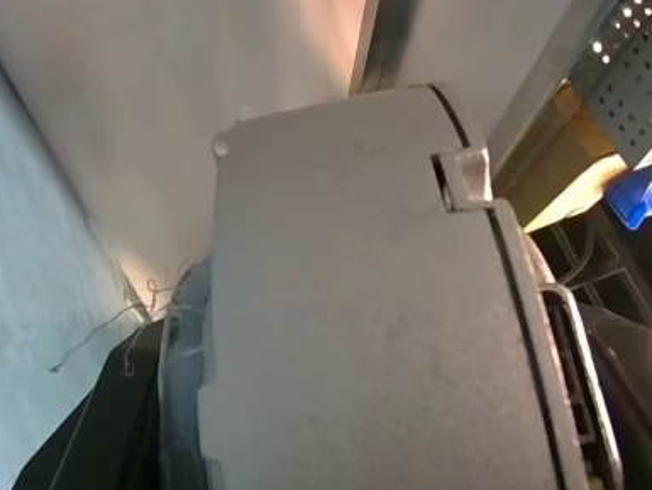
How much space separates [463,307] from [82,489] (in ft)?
0.134

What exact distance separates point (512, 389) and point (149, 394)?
0.039 meters

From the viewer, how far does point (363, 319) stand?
0.222 ft

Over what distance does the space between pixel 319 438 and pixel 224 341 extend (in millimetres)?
13

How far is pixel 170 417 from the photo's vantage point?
0.236ft

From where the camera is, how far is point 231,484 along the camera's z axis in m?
0.063

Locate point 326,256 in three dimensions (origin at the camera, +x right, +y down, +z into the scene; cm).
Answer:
(0.0, 0.1, 7.2)

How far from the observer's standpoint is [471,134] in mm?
85

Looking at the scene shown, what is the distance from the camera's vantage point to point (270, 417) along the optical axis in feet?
0.211

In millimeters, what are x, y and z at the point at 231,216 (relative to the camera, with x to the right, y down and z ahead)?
(-11, -3, 77)

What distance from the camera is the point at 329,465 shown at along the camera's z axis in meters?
0.063

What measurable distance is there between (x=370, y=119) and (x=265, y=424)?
0.040 m

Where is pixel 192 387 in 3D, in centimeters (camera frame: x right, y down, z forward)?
(-1.4, 1.5, 7.2)

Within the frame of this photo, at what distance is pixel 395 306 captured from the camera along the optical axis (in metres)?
0.068

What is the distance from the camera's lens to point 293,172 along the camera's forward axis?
0.079m

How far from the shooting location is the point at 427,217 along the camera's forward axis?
0.072 metres

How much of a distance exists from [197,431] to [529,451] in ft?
0.108
